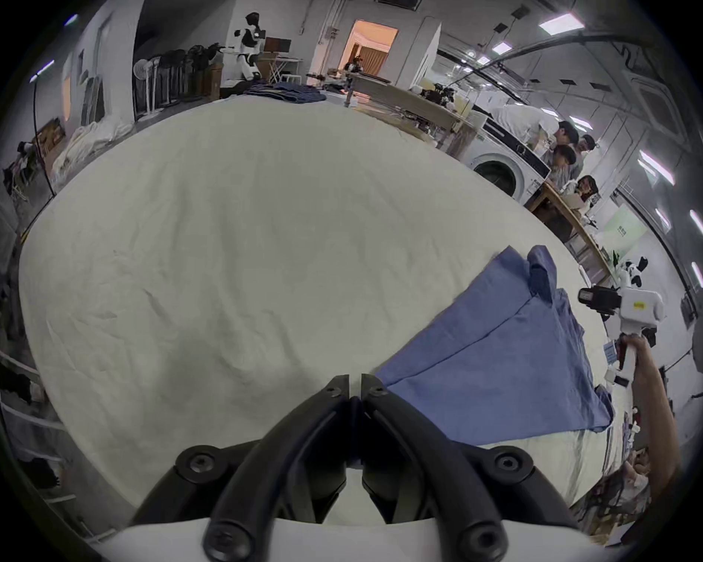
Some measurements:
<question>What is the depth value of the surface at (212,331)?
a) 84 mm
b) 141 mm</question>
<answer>b) 141 mm</answer>
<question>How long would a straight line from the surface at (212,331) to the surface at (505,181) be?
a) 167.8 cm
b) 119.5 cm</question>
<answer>a) 167.8 cm</answer>
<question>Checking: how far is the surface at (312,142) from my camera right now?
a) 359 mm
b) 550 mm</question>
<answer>a) 359 mm</answer>
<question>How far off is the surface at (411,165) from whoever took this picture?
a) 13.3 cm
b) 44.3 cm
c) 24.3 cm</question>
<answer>b) 44.3 cm</answer>
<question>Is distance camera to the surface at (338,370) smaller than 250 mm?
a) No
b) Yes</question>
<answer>b) Yes</answer>
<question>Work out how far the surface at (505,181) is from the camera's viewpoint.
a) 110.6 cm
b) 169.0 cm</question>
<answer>a) 110.6 cm</answer>
